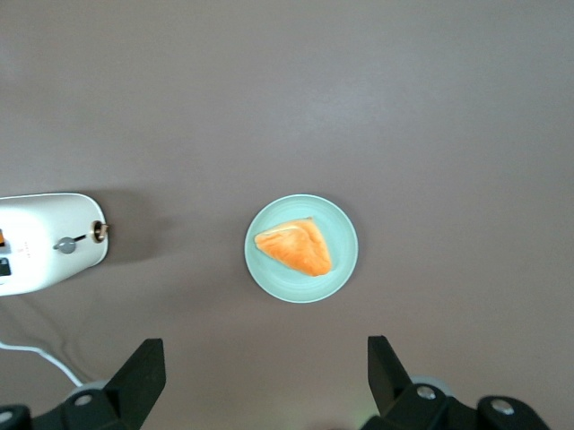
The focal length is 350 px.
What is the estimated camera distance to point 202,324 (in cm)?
65.9

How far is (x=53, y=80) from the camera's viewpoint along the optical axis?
58.9 cm

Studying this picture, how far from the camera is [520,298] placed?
648 millimetres

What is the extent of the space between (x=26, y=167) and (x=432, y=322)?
0.800 m

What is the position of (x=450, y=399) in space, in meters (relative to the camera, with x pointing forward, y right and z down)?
(0.095, 0.044, 0.051)

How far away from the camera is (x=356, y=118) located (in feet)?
1.958

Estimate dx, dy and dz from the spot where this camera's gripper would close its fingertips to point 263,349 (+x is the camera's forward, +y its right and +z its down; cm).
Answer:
(51.1, -4.4, 20.6)

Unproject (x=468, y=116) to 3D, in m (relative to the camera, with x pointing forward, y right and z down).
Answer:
(0.595, 0.308, -0.173)

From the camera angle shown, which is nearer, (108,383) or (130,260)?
(108,383)

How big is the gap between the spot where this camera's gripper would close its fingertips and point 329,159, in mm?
484

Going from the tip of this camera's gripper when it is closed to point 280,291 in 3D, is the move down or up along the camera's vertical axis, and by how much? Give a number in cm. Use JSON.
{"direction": "down", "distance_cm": 8.5}

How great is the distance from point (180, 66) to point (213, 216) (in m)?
0.263

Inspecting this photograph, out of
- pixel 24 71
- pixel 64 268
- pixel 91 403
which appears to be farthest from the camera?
pixel 24 71

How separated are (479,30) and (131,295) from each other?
2.541 feet

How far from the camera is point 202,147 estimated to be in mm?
606

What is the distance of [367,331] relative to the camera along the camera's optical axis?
65.9cm

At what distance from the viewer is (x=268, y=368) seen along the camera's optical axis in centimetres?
67.2

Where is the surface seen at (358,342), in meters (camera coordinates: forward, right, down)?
(0.663, 0.129, 0.244)

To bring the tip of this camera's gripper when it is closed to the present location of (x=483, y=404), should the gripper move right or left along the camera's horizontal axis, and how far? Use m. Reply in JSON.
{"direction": "right", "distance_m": 0.062}

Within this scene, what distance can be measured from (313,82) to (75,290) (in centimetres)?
58.3

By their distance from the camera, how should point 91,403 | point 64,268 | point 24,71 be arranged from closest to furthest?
point 91,403 → point 64,268 → point 24,71

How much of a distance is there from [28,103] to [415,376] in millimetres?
873

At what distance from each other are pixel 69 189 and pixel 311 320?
1.657 feet

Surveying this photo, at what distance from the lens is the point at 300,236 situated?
590 millimetres

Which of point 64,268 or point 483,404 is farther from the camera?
point 64,268

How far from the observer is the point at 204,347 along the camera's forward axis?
2.185ft

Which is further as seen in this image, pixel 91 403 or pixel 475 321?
pixel 475 321
